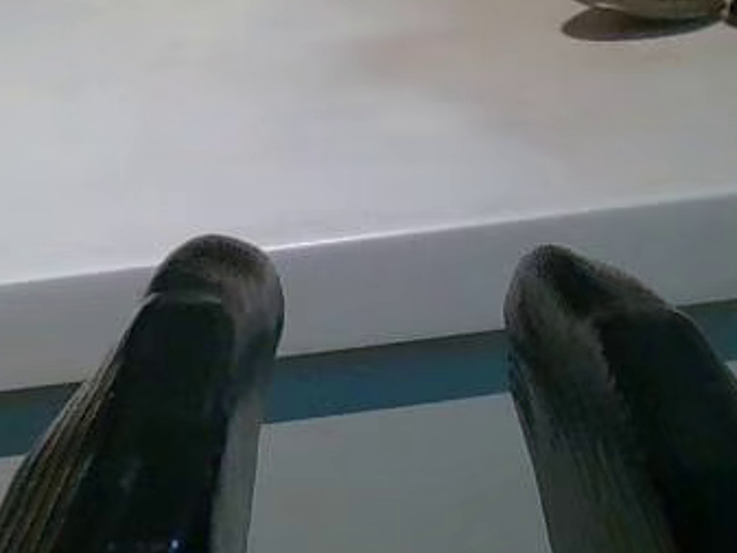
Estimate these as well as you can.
For point [547, 86] and point [141, 416], whose distance to the camera is larger? Tell me briefly.

Point [547, 86] is further away.

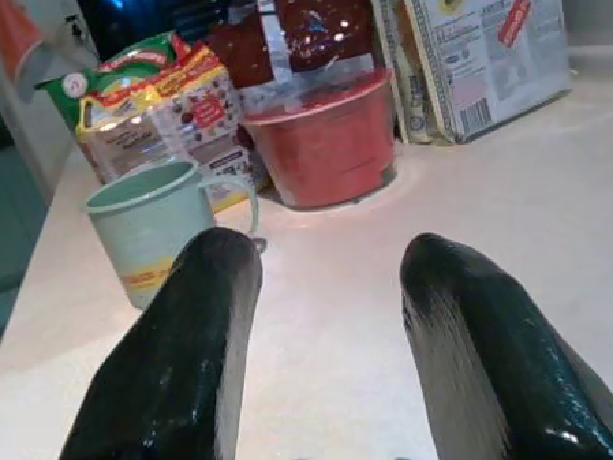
For point [438, 197] and point [545, 269], whose distance to the camera is larger? Tell me briefly.

Point [438, 197] is further away.

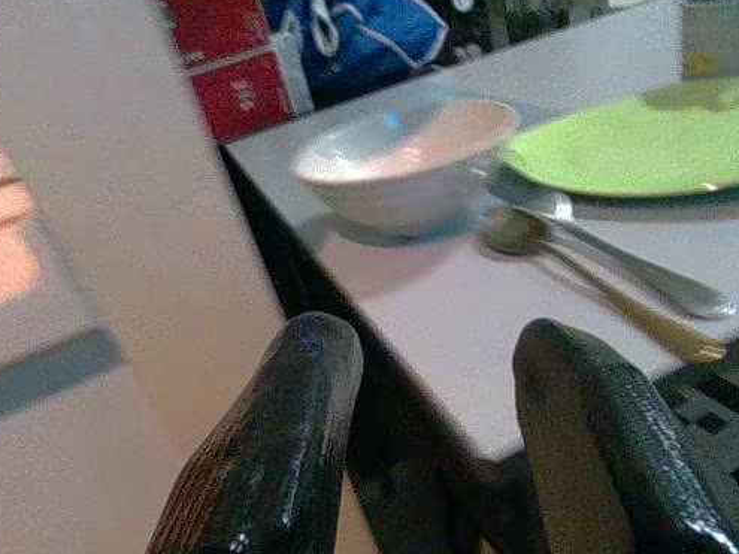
For point [156, 321] and point [187, 487], whose distance to the camera is larger? Tell me briefly.

Point [156, 321] is further away.

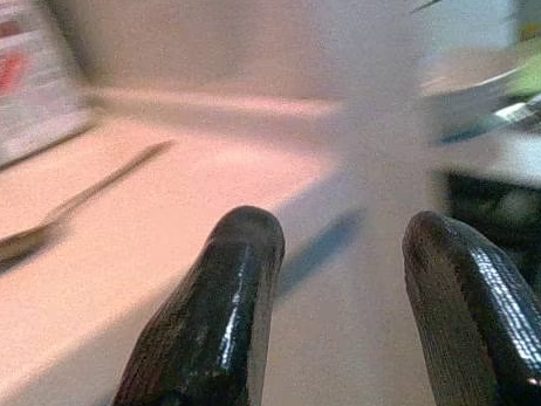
For point [90, 233] and point [435, 349], whose distance to the camera is larger? Tell me briefly.

Point [90, 233] is further away.

